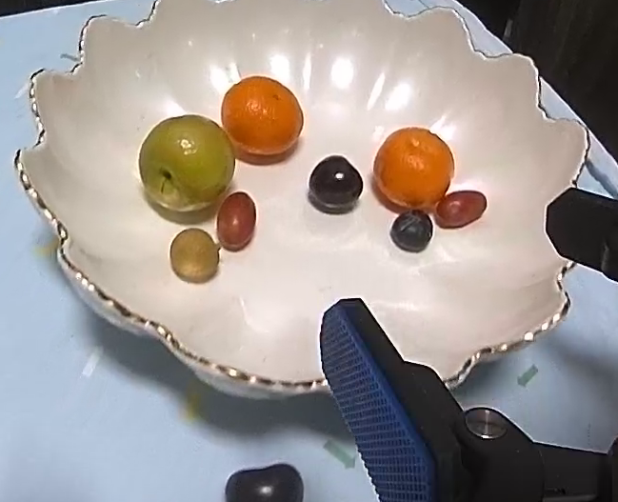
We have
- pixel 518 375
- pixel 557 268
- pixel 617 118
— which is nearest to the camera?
pixel 557 268

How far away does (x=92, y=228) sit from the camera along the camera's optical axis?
24.8 centimetres

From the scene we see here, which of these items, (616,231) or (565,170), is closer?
(616,231)

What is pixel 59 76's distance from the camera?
265mm

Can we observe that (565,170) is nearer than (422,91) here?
Yes

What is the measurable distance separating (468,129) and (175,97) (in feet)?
0.588

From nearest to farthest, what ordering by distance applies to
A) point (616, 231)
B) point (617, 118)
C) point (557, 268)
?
1. point (616, 231)
2. point (557, 268)
3. point (617, 118)

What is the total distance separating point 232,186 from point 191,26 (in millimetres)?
109

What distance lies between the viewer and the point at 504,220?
1.005 ft

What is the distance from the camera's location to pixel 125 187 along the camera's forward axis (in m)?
0.289

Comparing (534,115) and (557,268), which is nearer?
(557,268)

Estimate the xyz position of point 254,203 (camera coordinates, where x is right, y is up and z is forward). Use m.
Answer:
(-0.029, 0.025, 0.307)

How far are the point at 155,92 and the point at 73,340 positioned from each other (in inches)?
6.19

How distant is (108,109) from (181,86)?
55 millimetres

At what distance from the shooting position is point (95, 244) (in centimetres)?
24.1

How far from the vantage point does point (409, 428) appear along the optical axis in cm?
8.7

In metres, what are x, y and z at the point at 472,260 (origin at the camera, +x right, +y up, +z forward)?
(0.086, -0.007, 0.298)

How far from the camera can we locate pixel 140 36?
1.033ft

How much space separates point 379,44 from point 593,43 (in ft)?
1.057

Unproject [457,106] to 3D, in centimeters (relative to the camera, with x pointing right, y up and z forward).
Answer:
(9.5, 8.4, 34.7)

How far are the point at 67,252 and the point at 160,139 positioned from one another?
0.090m

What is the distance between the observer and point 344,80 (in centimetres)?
36.3

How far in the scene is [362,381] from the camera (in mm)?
105
